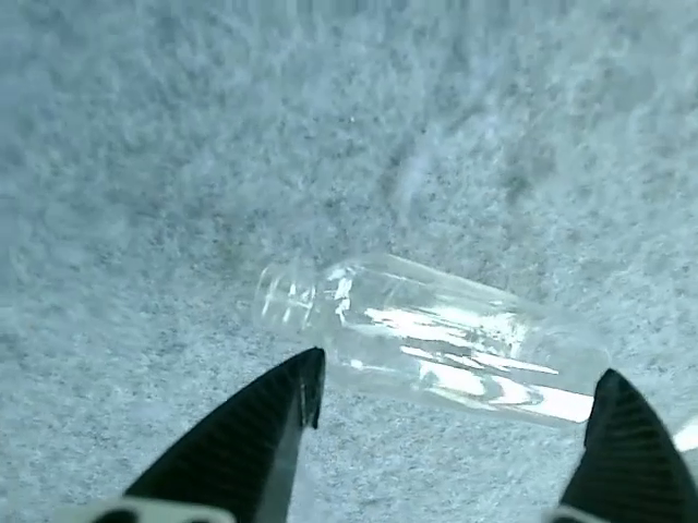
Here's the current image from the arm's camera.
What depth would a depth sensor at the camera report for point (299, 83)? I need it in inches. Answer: Around 4.6in.
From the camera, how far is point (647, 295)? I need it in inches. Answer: Around 7.7in.
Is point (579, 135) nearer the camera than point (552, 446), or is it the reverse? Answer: Point (579, 135).
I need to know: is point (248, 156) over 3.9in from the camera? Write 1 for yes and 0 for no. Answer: 1
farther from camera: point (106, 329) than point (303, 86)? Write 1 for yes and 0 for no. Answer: 1
